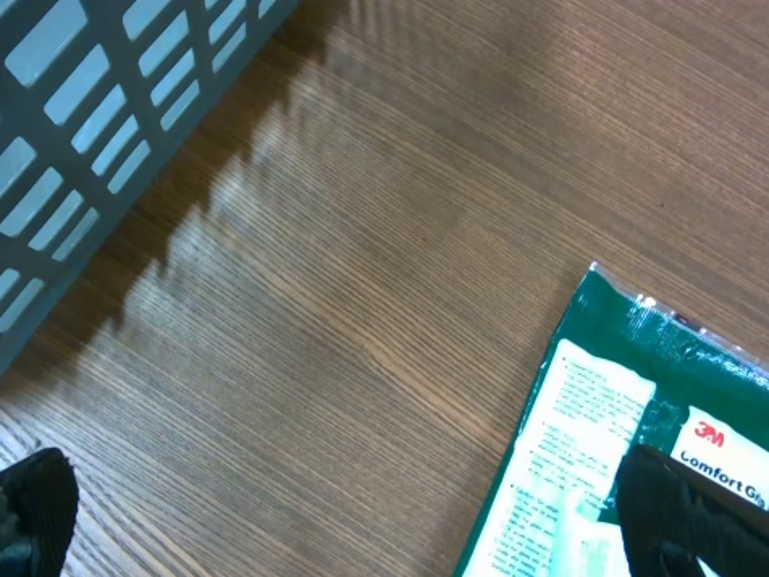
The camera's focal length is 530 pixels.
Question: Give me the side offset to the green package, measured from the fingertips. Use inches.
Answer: right by 5.9 inches

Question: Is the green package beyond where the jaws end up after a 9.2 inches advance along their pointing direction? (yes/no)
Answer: no

